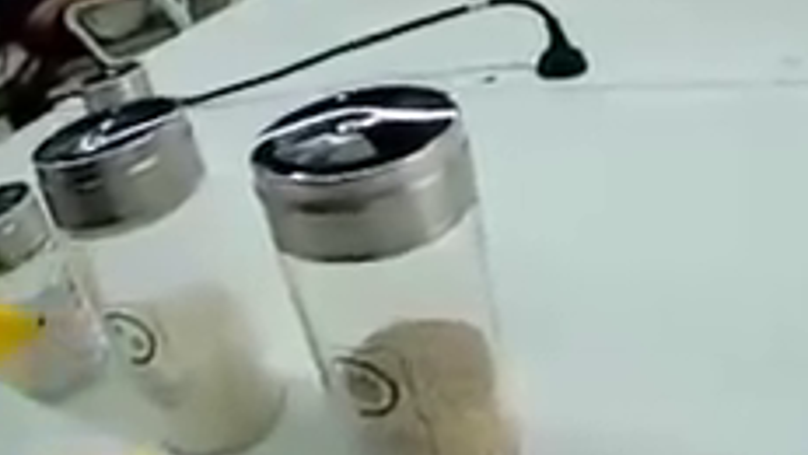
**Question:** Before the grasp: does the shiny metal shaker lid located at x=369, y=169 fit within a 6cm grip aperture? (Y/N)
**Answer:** Y

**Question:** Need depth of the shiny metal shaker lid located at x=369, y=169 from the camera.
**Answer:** 15.8cm

